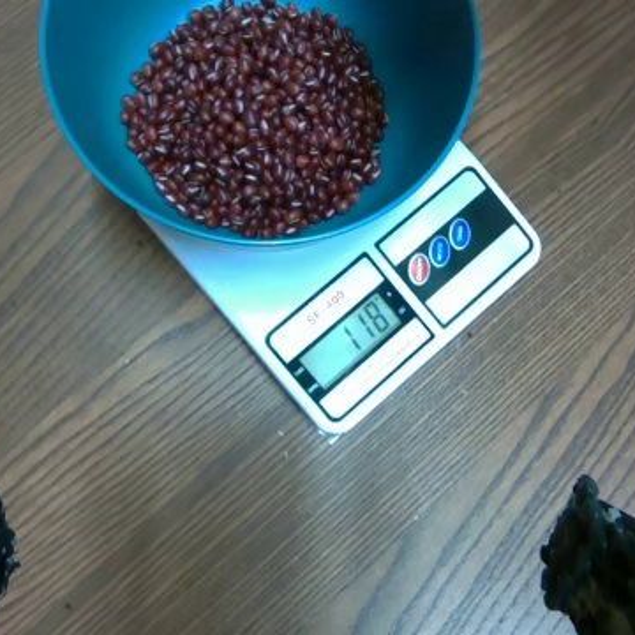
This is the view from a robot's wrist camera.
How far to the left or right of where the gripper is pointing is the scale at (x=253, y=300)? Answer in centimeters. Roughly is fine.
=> Left 2 centimeters
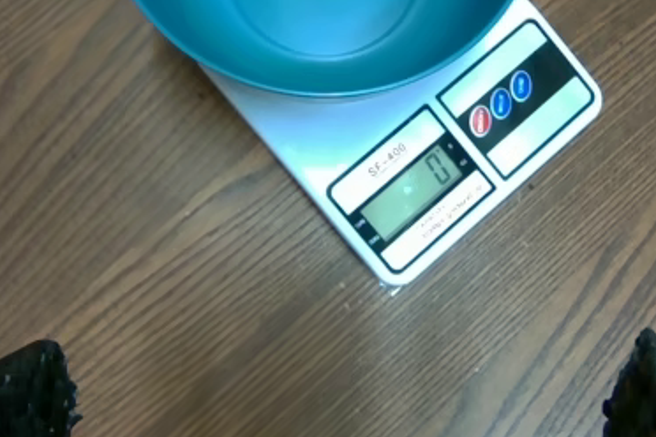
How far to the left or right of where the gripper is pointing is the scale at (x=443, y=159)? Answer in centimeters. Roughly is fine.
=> Right 5 centimeters
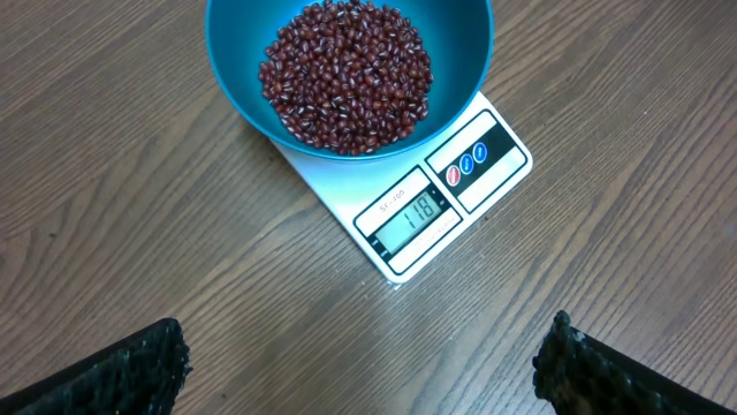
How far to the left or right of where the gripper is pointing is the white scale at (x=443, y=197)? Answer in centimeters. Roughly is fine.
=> Right 6 centimeters
